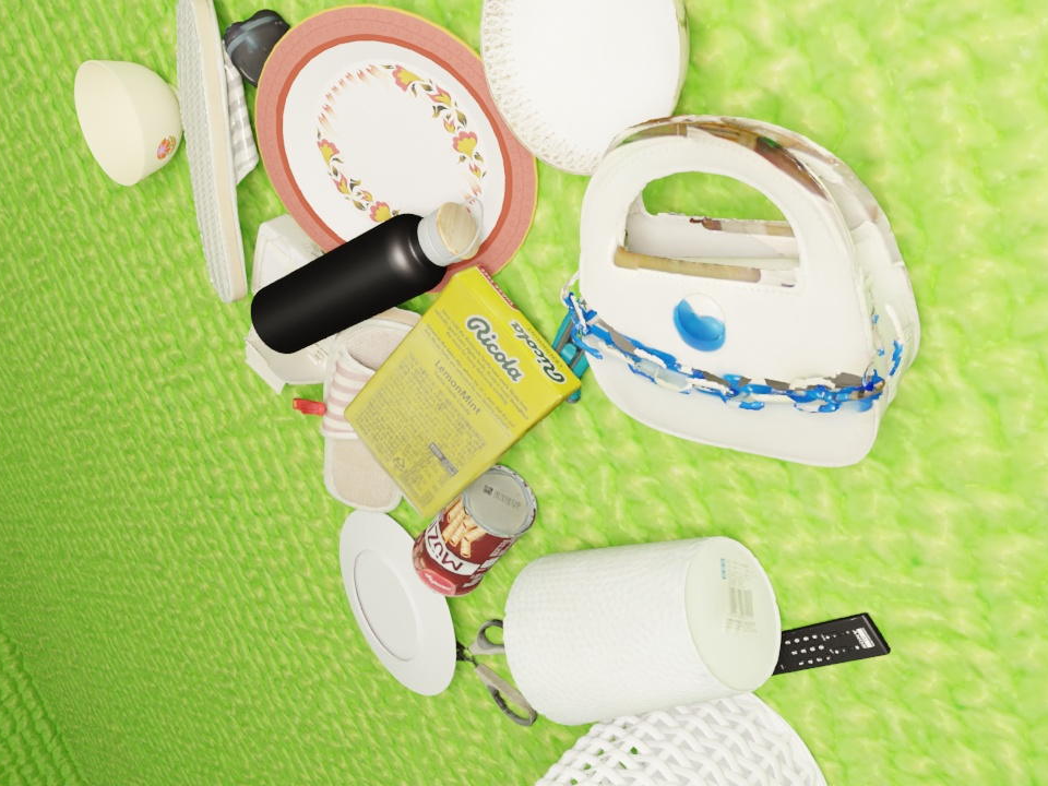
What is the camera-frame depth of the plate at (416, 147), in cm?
74.7
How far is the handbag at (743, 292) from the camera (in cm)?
55.3
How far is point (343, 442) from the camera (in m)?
0.875
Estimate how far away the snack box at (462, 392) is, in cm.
77.9
